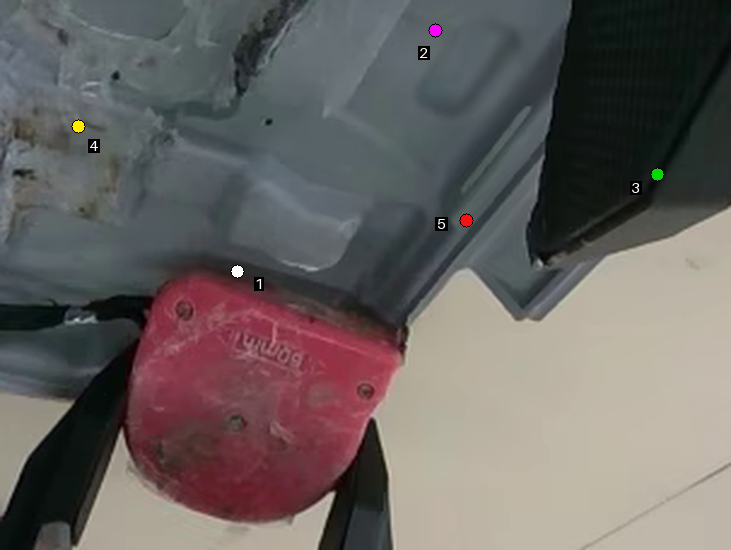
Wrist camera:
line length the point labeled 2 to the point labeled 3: 4.2 in
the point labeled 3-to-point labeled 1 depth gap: 5.6 in
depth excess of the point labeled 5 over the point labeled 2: 1.1 in
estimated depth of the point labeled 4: 7.1 in
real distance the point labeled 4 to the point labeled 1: 2.0 in
